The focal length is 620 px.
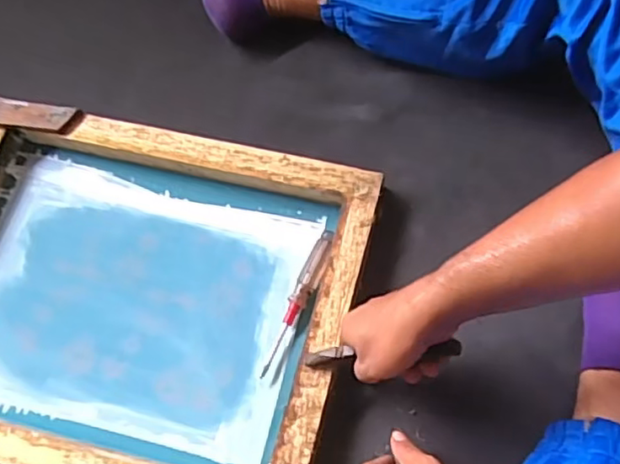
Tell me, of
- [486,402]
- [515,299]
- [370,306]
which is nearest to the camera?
[515,299]

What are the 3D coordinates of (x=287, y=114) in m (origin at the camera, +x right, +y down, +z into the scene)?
(-0.024, -0.139, 0.734)

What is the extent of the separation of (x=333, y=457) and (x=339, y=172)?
0.295m

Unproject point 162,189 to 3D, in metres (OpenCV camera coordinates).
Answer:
(-0.168, -0.049, 0.731)

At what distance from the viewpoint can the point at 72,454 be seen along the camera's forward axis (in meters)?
0.612

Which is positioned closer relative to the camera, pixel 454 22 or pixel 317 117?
pixel 454 22

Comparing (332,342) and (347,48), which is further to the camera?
(347,48)

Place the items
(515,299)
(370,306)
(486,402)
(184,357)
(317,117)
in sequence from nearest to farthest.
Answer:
(515,299) → (370,306) → (486,402) → (184,357) → (317,117)

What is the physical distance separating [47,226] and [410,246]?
41.3 centimetres

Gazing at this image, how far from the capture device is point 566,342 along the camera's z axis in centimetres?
60.2

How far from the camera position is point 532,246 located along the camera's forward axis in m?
0.429

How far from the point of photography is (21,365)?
680 millimetres

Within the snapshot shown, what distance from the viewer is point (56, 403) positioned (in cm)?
66.1

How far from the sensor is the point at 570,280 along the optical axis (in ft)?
1.399

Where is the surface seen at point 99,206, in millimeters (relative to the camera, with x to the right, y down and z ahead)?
(-239, -29, 735)

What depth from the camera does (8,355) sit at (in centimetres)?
68.4

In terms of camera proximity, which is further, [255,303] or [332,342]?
[255,303]

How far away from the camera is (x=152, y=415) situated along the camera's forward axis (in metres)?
0.646

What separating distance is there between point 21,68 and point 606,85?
67.7 cm

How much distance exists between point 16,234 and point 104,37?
0.273 meters

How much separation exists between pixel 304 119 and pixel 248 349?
27.3 centimetres

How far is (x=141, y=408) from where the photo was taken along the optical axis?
0.650 m

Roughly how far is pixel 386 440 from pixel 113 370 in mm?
294
